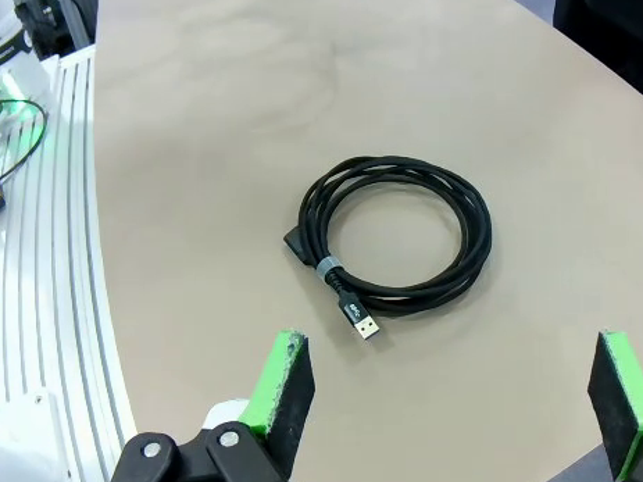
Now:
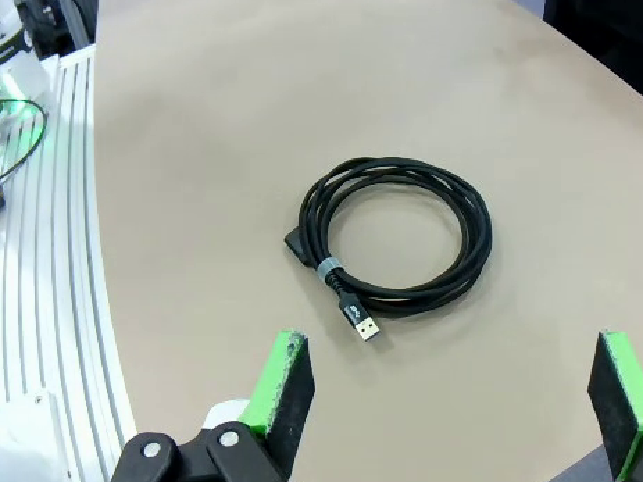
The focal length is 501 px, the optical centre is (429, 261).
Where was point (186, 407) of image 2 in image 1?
[187, 407]
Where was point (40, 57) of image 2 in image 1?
[41, 58]
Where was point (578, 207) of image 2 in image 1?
[578, 206]
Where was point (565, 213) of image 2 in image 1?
[565, 211]
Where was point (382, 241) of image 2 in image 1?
[382, 239]
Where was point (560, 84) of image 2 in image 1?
[560, 83]
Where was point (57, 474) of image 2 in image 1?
[57, 474]
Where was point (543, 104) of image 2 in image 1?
[543, 103]
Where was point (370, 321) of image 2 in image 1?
[369, 320]
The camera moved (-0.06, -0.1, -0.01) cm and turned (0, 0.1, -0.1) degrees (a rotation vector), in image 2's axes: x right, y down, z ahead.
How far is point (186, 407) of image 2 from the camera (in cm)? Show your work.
In image 1: (187, 407)
Lens distortion: too large to triangulate
Estimated depth ≈ 30.6 cm
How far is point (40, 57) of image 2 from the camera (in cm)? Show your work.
In image 1: (41, 58)
Lens distortion: too large to triangulate
Estimated depth ≈ 177.7 cm
